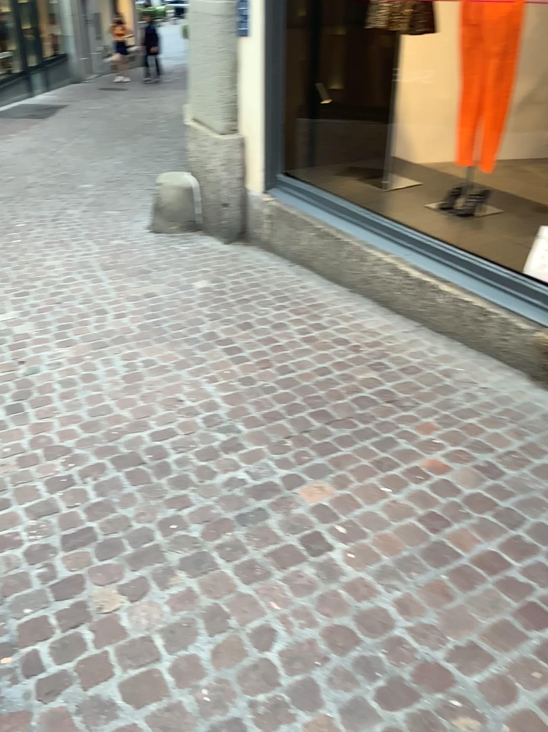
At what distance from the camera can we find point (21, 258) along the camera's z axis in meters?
4.79

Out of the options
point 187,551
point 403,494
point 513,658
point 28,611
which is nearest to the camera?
point 513,658

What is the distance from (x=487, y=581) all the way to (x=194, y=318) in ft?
7.38

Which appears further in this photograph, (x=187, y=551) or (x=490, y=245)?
(x=490, y=245)

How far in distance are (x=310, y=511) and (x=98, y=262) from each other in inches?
115

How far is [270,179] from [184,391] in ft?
6.96

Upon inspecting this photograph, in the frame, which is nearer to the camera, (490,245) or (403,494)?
(403,494)

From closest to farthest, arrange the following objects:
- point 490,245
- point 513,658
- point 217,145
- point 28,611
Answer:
point 513,658
point 28,611
point 490,245
point 217,145

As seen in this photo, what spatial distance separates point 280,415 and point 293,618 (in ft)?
3.53

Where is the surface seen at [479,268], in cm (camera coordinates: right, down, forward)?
(97, -46, 332)

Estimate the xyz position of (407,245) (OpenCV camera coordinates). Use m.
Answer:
(0.69, -0.63, 3.68)

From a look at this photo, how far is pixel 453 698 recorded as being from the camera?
164 cm

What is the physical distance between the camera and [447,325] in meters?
3.39

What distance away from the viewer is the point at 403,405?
2868mm

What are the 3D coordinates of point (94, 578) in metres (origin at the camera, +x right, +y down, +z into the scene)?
(-0.52, 0.61, 2.04)

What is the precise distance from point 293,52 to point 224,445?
9.44ft

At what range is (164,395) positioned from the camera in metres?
3.03

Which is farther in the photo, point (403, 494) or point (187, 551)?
point (403, 494)

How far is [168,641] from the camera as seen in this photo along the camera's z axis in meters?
1.82

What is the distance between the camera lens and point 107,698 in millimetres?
1673

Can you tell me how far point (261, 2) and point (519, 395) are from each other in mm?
2863

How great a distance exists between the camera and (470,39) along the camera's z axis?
3528 mm

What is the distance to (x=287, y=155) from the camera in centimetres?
470
